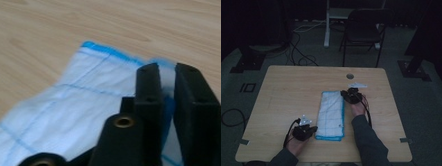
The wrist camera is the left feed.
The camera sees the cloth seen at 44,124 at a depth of 17.9 cm.
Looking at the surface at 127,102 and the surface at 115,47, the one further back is the surface at 115,47.
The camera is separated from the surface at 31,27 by 28.5 cm.
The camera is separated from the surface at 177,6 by 24.7 cm.
